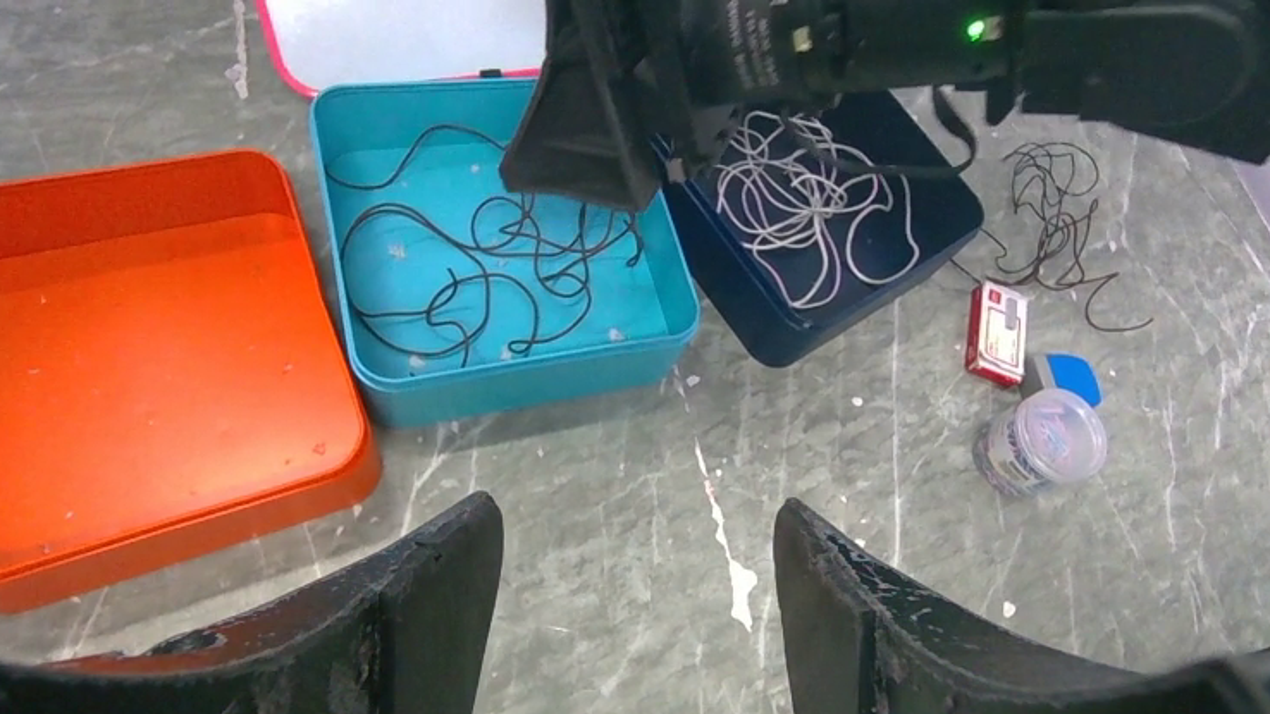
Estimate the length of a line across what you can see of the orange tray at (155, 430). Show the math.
Physical span: about 19.4 cm
Opposite edges: (109, 170), (164, 565)
Span in pixels = sqrt((164 - 109)^2 + (565 - 170)^2) = 399 px
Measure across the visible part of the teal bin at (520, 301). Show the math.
Physical span: about 19.6 cm
Opposite edges: (477, 79), (534, 405)
Span in pixels = sqrt((534 - 477)^2 + (405 - 79)^2) = 331 px
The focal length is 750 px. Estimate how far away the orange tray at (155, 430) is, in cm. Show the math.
Depth = focal length * physical span / span in pixels = 750 * 19.4 / 399 = 36.5 cm
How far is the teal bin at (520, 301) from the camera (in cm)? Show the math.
Depth = focal length * physical span / span in pixels = 750 * 19.6 / 331 = 44.4 cm
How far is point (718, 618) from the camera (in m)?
0.413
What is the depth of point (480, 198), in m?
0.466
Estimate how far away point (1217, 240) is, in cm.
64.6
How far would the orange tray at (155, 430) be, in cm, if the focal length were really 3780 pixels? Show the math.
Depth = focal length * physical span / span in pixels = 3780 * 19.4 / 399 = 183.8 cm
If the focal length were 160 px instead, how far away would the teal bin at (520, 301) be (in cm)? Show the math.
Depth = focal length * physical span / span in pixels = 160 * 19.6 / 331 = 9.5 cm
